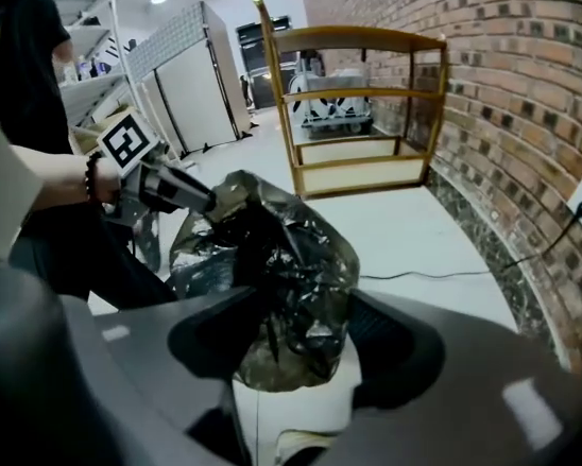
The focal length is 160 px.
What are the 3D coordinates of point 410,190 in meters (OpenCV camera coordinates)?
(0.601, -0.202, 0.667)

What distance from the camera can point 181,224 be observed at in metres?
0.85

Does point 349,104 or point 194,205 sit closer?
point 194,205

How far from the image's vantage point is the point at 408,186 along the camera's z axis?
0.69 meters

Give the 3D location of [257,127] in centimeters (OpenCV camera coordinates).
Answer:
(-55.9, -165.4, 222.1)

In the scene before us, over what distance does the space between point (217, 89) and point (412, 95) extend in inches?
78.70

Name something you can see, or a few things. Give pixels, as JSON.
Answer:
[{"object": "white wastebasket", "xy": [279, 416]}]

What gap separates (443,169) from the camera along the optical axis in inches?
20.14

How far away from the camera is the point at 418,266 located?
0.43 m

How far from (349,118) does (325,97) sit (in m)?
0.98

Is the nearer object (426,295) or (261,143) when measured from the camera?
(426,295)

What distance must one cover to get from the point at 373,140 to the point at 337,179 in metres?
0.40

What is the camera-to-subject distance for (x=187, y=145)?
192.9 centimetres

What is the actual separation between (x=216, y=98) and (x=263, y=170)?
1363 mm

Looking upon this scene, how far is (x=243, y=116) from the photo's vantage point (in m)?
1.99

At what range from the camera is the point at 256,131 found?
6.752ft

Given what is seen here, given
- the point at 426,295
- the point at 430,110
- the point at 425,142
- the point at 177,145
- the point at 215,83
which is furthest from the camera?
the point at 177,145

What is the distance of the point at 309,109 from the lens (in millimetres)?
1092
